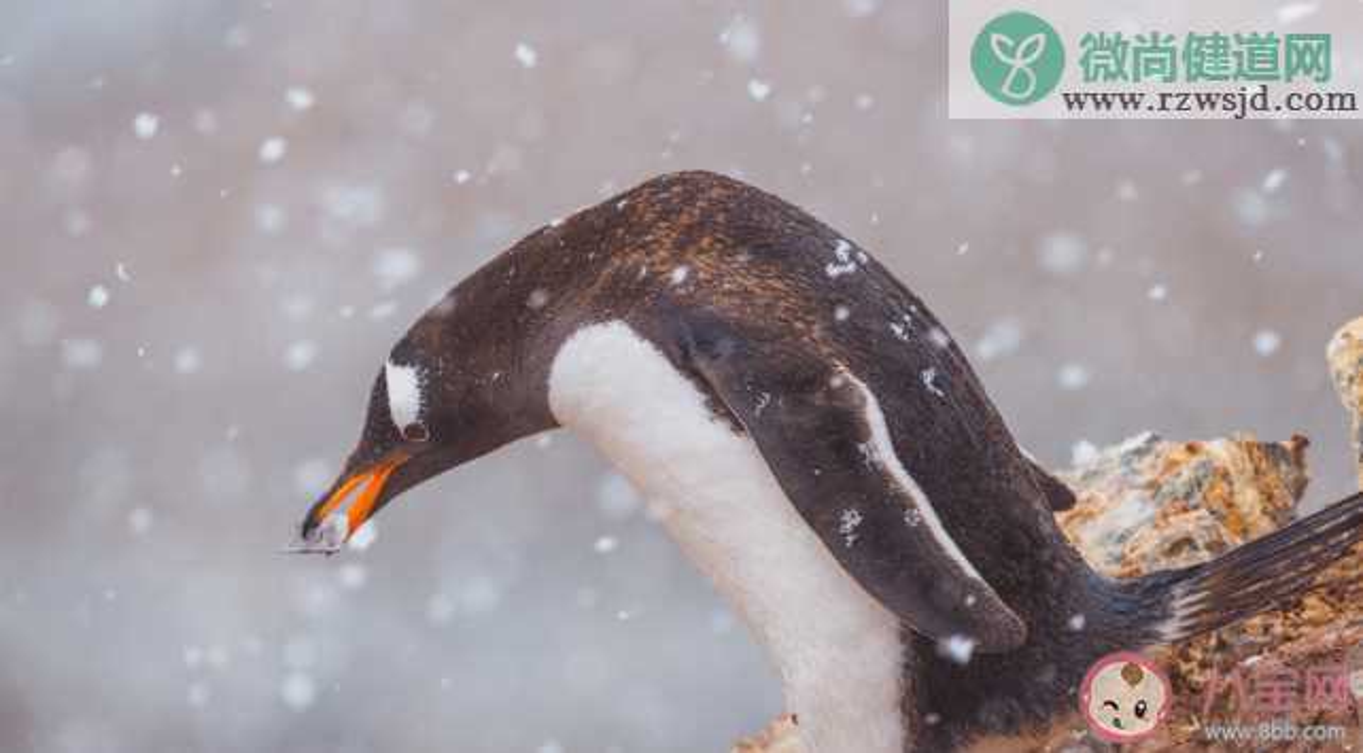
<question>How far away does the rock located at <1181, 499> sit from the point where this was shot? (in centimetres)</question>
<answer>152.0</answer>
